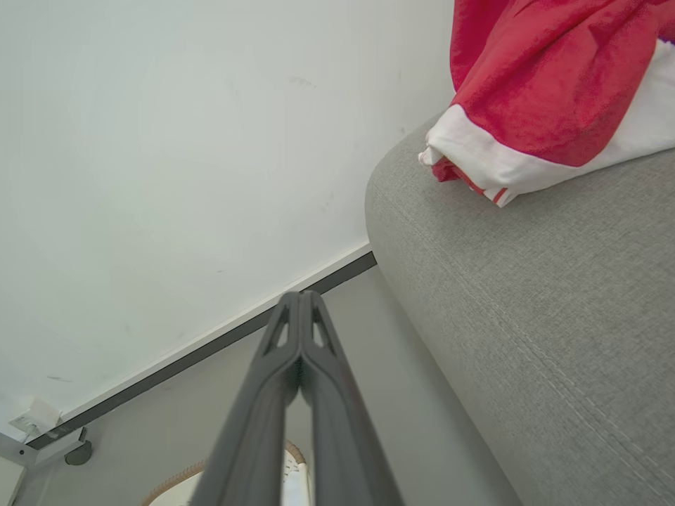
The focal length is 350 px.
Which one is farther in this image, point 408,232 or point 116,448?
point 116,448

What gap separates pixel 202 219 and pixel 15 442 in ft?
2.486

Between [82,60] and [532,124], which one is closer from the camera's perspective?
[532,124]

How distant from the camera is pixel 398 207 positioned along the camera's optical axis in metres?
0.377

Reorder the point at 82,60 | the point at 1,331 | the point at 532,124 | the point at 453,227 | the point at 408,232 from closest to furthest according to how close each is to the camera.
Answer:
the point at 532,124, the point at 453,227, the point at 408,232, the point at 82,60, the point at 1,331

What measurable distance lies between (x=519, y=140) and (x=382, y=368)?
0.500 m

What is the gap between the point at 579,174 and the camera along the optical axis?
0.235 meters

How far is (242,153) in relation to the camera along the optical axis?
645mm

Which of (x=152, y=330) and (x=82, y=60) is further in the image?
(x=152, y=330)

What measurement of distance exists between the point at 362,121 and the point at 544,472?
60.9cm

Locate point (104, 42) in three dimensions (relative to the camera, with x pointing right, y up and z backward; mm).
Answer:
(-366, 334, -516)

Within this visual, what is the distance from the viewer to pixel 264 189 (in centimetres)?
68.8

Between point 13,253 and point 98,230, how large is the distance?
0.623 feet

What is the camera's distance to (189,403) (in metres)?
0.772

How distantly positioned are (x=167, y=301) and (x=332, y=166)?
0.483 metres

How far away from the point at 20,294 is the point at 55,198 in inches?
10.32

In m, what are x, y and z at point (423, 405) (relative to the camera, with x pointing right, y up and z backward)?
(0.135, -0.242, -0.535)

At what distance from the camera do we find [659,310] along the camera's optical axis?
0.167 meters

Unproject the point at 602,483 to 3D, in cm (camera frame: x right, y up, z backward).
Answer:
(12.9, -11.1, -16.1)

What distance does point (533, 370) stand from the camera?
0.202 metres

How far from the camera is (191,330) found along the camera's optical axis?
32.16 inches

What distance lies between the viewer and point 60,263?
660 millimetres

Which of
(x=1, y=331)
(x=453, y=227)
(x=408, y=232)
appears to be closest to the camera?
(x=453, y=227)
